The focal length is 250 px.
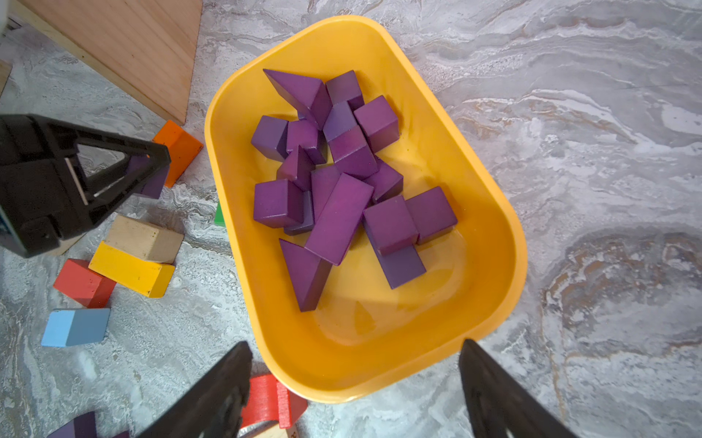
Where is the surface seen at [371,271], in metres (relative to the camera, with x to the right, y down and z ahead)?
(0.017, 0.044, 0.204)

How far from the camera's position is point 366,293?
20.0cm

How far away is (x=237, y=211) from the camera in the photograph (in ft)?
0.600

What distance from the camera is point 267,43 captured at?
12.23 inches

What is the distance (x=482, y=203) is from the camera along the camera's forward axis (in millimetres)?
151

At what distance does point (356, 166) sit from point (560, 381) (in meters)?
0.197

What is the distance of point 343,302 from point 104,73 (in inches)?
11.58

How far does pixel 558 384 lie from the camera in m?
0.163

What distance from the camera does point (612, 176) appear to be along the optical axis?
188 millimetres

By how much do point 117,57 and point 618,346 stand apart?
0.459m

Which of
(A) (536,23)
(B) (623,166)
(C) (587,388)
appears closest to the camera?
(C) (587,388)

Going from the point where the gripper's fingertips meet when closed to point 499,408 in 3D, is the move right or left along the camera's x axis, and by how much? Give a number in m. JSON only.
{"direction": "right", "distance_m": 0.041}

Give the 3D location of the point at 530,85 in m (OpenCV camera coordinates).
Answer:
(0.162, -0.109, 0.222)

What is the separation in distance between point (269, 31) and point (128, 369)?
379 millimetres

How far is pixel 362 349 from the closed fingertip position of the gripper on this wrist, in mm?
99

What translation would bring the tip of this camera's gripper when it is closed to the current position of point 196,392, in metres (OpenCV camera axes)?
(-0.044, -0.004, -0.027)

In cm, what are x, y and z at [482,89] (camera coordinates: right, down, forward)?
(12.3, -10.9, 23.1)

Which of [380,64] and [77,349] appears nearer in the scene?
[380,64]

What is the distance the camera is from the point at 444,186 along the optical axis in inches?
7.59

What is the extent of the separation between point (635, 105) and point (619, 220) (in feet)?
0.311

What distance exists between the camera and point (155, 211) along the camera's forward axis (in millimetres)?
276

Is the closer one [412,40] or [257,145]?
[257,145]

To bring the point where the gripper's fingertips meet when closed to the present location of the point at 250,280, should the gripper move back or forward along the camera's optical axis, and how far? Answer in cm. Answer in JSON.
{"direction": "forward", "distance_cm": 6.4}

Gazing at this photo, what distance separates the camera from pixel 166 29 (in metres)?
0.292

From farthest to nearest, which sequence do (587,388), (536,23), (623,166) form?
(536,23) → (623,166) → (587,388)

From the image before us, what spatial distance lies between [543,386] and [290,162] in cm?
23.6
